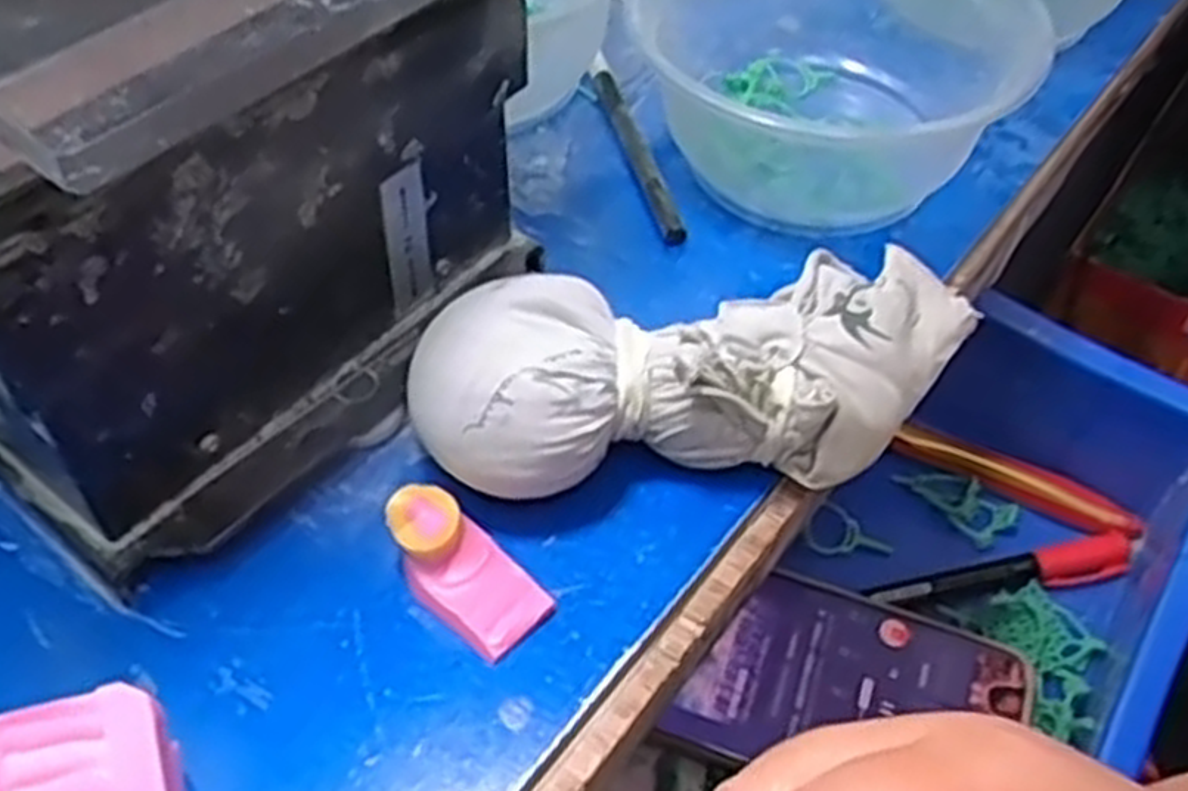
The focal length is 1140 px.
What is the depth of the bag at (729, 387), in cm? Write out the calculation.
Edges: (408, 369), (966, 340)
Physical size ≈ 15.3 cm
Apparent size = √((966 − 408)² + (369 − 340)²) = 559 px
Depth = focal length × physical size ÷ apparent size = 1140 × 15.3 ÷ 559 = 31.2 cm
